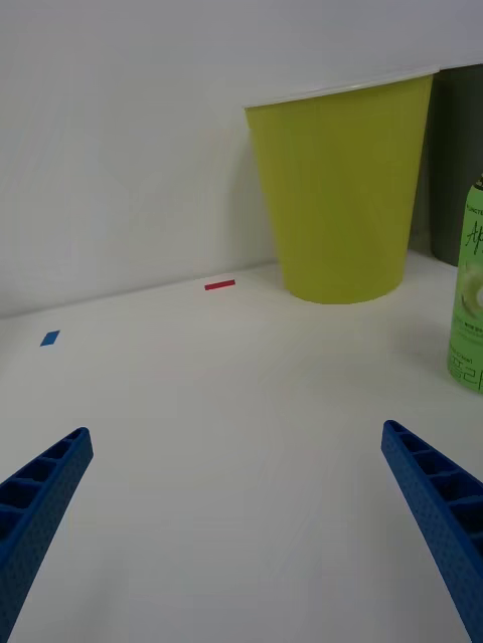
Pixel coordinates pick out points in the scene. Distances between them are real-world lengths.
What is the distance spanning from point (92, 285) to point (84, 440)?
1.610 ft

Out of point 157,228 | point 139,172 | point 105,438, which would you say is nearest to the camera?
point 105,438

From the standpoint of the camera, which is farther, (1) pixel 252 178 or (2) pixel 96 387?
(1) pixel 252 178

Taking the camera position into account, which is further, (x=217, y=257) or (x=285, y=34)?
(x=217, y=257)

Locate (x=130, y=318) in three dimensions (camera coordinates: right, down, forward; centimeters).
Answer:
(-15.1, -0.6, 54.5)

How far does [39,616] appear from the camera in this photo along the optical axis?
22.8 cm

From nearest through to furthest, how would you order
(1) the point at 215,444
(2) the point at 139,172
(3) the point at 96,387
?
(1) the point at 215,444
(3) the point at 96,387
(2) the point at 139,172

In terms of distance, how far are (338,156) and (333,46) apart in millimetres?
220

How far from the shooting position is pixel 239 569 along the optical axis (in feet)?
0.761

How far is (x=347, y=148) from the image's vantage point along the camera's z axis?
1.241 ft

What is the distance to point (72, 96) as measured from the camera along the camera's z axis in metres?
0.487

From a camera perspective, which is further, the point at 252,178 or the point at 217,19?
the point at 252,178

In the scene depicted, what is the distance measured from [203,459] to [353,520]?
119 mm

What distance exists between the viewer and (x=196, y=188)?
56.0 cm

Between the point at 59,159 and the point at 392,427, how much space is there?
537 millimetres

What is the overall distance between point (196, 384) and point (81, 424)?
11.4 cm

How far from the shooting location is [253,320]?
1.590 ft

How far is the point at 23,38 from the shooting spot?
1.490ft

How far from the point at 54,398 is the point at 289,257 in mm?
312

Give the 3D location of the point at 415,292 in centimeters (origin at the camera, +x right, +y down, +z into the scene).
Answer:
(21.2, -3.7, 47.7)

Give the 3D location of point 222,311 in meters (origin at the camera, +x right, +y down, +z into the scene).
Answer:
(-0.023, -0.015, 0.516)

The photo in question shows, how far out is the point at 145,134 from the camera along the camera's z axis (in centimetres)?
51.8

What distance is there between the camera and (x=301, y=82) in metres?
0.510
